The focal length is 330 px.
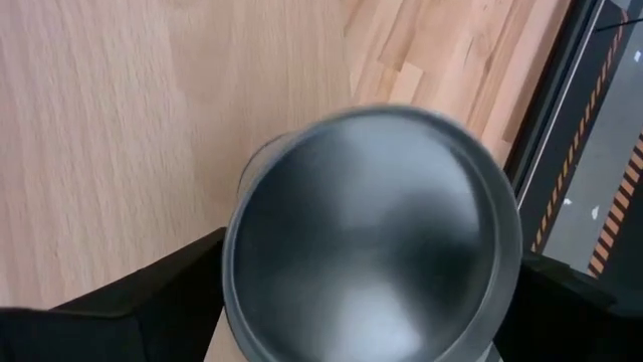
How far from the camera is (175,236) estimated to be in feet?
0.508

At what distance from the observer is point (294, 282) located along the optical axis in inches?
3.21

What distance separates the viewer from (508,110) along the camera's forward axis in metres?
0.360

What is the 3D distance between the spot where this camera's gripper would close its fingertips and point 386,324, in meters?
0.032

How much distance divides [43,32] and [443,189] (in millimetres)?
168

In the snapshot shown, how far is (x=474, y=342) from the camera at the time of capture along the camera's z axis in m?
0.082

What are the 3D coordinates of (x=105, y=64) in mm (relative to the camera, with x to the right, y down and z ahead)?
(-93, -51, 141)

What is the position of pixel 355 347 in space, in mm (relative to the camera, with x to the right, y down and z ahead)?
(9, 42, 83)

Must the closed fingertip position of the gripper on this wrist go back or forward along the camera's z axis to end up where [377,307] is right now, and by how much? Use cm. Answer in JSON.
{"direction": "back", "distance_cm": 2.6}

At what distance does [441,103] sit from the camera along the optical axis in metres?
0.341

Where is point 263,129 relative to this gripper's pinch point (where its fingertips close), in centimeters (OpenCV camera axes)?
(-3.8, -4.4, 4.9)

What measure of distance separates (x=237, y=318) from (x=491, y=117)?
36.2 centimetres

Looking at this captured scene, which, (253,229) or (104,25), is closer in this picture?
(253,229)

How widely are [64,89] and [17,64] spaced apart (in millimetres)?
19

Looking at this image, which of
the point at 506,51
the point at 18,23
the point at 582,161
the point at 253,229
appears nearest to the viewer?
the point at 253,229

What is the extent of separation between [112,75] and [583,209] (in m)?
1.951

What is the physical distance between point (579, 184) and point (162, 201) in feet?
6.181

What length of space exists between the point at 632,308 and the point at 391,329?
0.048 m

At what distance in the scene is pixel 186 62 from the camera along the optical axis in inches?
5.81

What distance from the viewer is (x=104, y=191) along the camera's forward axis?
146 mm

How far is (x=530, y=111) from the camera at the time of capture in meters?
0.361

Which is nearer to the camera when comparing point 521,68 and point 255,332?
point 255,332

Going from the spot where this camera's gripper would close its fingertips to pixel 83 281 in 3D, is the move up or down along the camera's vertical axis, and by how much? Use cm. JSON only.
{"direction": "down", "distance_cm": 2.7}

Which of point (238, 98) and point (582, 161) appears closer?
point (238, 98)

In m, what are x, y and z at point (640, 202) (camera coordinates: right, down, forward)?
(1.603, 0.099, 1.614)

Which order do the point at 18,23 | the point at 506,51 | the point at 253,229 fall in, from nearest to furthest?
the point at 253,229 → the point at 18,23 → the point at 506,51

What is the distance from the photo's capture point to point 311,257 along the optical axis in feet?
0.268
